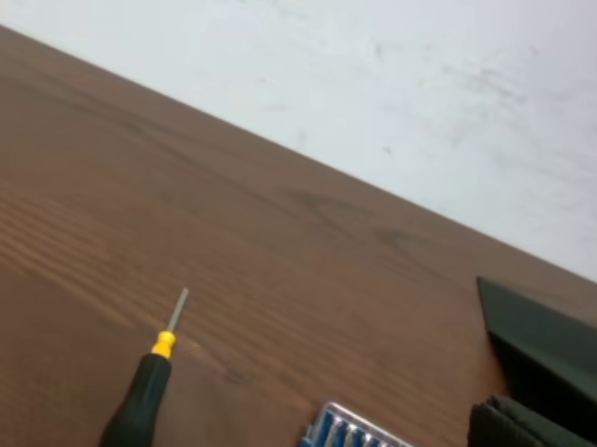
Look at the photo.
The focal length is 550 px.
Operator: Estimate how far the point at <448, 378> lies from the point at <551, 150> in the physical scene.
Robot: About 27.9 cm.
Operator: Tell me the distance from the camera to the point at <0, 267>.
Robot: Estimated at 32.0 cm.
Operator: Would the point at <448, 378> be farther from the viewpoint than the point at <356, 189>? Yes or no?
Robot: No
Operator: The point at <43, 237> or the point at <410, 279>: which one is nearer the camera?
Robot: the point at <43, 237>
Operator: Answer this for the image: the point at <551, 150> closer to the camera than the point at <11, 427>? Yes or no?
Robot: No
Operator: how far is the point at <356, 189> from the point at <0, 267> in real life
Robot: Straight line: 37.9 cm.
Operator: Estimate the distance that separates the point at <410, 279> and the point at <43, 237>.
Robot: Roughly 30.4 cm.
